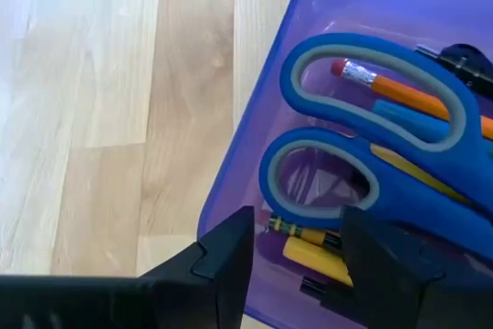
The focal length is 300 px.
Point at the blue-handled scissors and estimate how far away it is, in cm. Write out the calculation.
Location: (401, 200)
Endpoints: (399, 220), (429, 60)
Size in pixels = √((429 − 399)² + (220 − 60)²) = 163 px
True size ≈ 5.7 cm
Distance from the camera = focal length × true size ÷ size in pixels = 300 × 5.7 ÷ 163 = 10.5 cm
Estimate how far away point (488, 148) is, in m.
0.111
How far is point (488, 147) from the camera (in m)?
0.111
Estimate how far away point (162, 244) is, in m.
0.139
